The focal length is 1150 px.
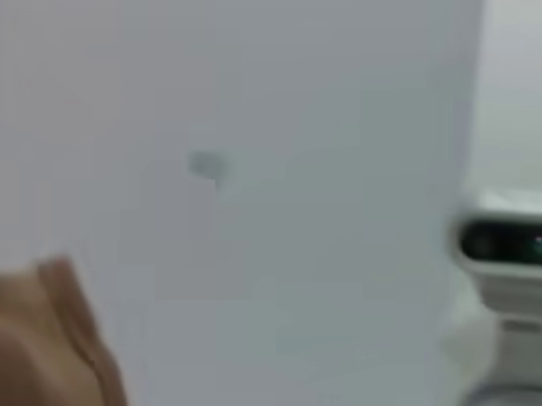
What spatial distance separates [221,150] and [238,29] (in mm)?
106

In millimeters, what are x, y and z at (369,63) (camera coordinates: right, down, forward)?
(84, -120, 1000)

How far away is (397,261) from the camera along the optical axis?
0.997 meters

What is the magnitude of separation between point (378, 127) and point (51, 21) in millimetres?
305

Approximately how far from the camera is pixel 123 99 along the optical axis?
3.385ft

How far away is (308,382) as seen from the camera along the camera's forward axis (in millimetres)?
1013

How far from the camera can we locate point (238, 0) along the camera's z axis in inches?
40.01

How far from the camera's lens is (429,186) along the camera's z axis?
992mm

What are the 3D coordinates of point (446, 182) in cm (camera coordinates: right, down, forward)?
(15.0, -1.8, 98.9)

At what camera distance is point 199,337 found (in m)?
1.028

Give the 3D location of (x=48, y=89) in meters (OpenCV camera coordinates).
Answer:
(-0.199, -0.101, 1.039)

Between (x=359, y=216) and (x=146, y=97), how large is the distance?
21.7 centimetres

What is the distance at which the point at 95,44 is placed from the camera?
103.3cm

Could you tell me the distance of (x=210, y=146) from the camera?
3.358ft

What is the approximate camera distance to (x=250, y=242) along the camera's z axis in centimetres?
102.0

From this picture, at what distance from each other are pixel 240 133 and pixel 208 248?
10.6cm

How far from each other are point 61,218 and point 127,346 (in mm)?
131
